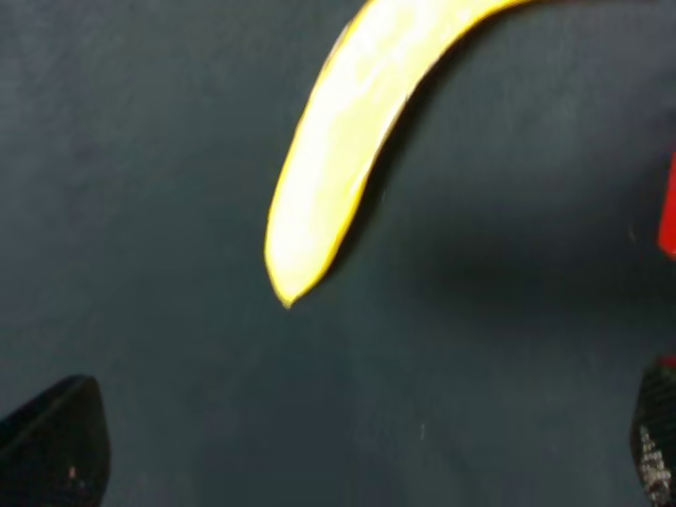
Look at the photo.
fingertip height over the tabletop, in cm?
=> 14.6 cm
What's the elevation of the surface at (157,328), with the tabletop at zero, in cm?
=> 0.0 cm
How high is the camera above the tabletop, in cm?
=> 25.2 cm
